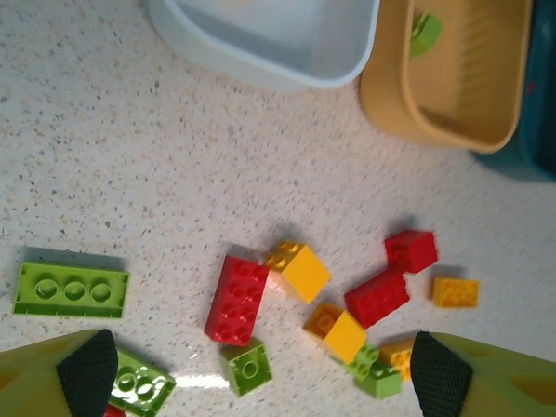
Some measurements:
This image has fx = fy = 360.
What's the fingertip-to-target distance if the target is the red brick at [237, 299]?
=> 0.183 m
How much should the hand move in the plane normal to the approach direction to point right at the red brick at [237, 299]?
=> left by 0.020 m; down by 0.107 m
